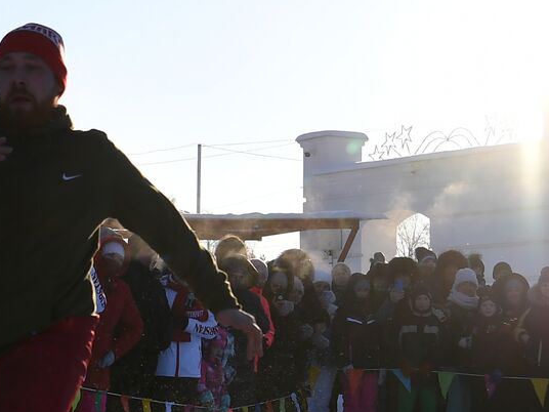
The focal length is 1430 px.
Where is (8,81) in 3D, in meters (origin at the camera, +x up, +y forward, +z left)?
(0.35, 4.00, 0.75)

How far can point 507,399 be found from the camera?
41.9 feet

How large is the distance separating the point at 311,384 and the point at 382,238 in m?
11.7

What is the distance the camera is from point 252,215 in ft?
79.1

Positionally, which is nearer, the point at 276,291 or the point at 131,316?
the point at 131,316

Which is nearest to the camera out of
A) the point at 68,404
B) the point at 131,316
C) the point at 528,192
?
the point at 68,404

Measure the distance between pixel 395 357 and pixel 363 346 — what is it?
0.30 meters

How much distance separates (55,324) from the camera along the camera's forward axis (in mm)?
3889

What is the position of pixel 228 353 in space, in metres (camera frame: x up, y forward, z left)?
(-1.13, 10.97, 0.35)

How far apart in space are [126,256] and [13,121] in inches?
238

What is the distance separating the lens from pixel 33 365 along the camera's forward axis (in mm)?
3820

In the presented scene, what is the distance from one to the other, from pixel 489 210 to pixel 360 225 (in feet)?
8.88

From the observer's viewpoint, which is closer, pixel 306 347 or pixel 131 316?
pixel 131 316

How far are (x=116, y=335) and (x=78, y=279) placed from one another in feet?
18.5

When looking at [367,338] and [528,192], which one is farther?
[528,192]

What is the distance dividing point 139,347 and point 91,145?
19.7ft

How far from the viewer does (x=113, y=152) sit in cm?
414

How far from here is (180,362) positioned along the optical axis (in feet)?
33.3

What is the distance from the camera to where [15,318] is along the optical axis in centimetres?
382

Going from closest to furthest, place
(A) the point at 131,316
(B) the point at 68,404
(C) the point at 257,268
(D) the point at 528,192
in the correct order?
(B) the point at 68,404 < (A) the point at 131,316 < (C) the point at 257,268 < (D) the point at 528,192

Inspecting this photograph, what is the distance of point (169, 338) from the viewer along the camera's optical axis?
1011cm

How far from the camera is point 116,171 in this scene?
13.5 feet

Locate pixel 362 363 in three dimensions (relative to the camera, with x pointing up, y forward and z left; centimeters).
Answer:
(-141, 1293, -78)
